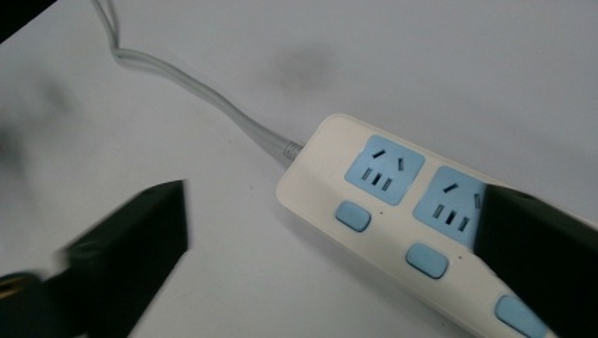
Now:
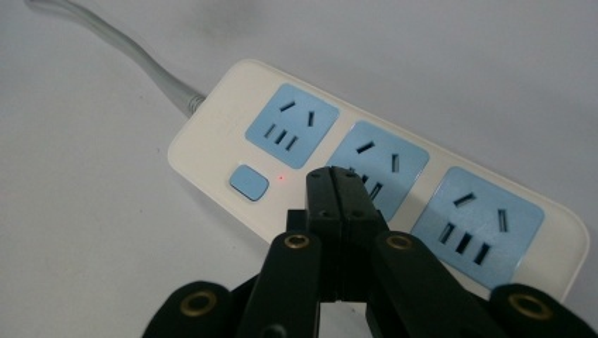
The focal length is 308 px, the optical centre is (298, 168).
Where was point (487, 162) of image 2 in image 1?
[546, 198]
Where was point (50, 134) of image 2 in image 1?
[148, 173]
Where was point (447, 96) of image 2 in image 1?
[506, 142]
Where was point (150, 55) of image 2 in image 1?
[233, 105]
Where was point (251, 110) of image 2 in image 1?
[347, 156]
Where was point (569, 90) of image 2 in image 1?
out of view
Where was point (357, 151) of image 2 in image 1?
[444, 191]
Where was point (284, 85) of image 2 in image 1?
[373, 136]
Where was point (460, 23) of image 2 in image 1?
[510, 80]
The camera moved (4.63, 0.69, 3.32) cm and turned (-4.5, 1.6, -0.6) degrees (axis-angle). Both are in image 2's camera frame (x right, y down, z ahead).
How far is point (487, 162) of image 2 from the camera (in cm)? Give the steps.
Same point in image 1: (546, 198)
Lens distortion: small
With the camera's turn undone = (546, 198) rotated by (4.5, -1.6, 0.6) degrees = (531, 176)
Parallax in x = 531 - 487 = 44 px
Pixels from centre = 531 - 298 = 233 px
Depth = (focal length * move right - pixels from centre * move ahead) / parallax = (308 * 4.63 - 233 * 3.32) / 44 = (1426.04 - 773.56) / 44 = 652.48 / 44 = 14.8 cm
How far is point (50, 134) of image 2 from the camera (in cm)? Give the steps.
Same point in image 1: (148, 173)
Lens distortion: small
With the camera's turn undone = (148, 173) rotated by (4.5, -1.6, 0.6) degrees = (137, 147)
Parallax in x = 137 - 50 = 87 px
Pixels from centre = 137 - 298 = -161 px
Depth = (focal length * move right - pixels from centre * move ahead) / parallax = (308 * 4.63 - (-161) * 3.32) / 87 = (1426.04 - (-534.52)) / 87 = 1960.56 / 87 = 22.5 cm
